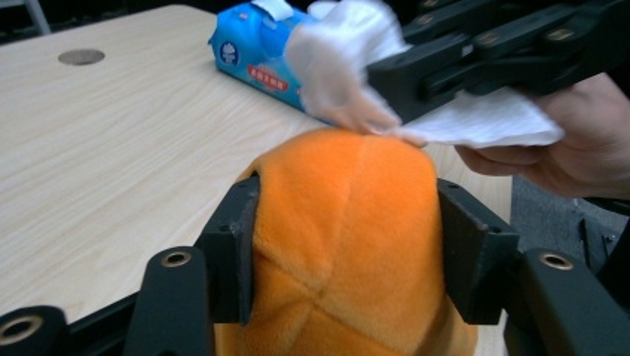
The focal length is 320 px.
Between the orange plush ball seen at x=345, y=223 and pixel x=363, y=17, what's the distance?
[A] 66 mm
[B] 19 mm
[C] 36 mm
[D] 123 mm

A

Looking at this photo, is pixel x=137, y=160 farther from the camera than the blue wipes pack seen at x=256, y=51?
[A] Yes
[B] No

B

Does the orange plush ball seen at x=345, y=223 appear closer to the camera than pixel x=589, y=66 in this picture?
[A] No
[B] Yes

B

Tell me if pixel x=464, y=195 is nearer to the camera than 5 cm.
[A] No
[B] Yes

A

